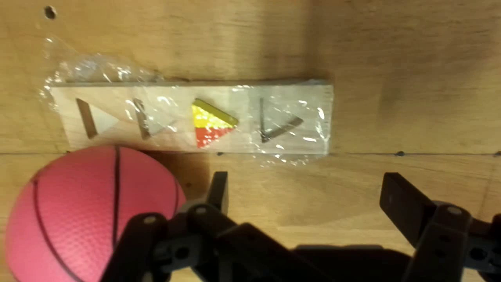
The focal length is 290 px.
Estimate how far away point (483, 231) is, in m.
0.112
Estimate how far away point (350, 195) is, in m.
0.246
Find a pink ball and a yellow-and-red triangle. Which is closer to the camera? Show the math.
Pink ball: pixel (78, 203), depth ≈ 17.2 cm
Yellow-and-red triangle: pixel (211, 125), depth ≈ 20.5 cm
Comparison: 17.2 < 20.5
Answer: pink ball
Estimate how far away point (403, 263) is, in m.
0.088
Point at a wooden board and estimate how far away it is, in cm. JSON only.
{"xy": [182, 137], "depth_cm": 22.7}
